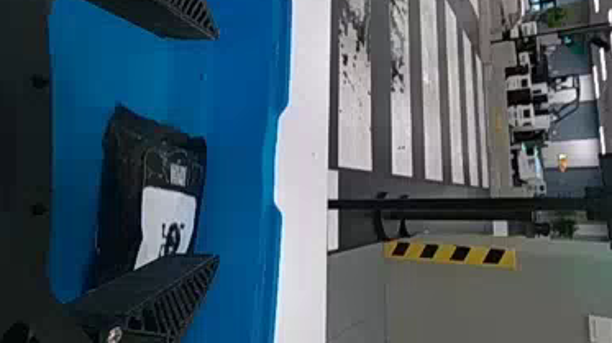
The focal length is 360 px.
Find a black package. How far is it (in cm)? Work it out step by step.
Pixel: (155, 158)
Edges: (101, 196), (199, 203)
Apparent size = √((199 - 101)² + (203 - 196)²) = 98 px
Actual size ≈ 6.4 cm
Depth = focal length × actual size / apparent size = 360 × 6.4 / 98 = 23.5 cm
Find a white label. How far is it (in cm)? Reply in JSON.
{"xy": [169, 207], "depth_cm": 23.9}
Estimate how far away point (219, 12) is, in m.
0.308
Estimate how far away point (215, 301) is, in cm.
27.1
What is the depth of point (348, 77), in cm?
208.1
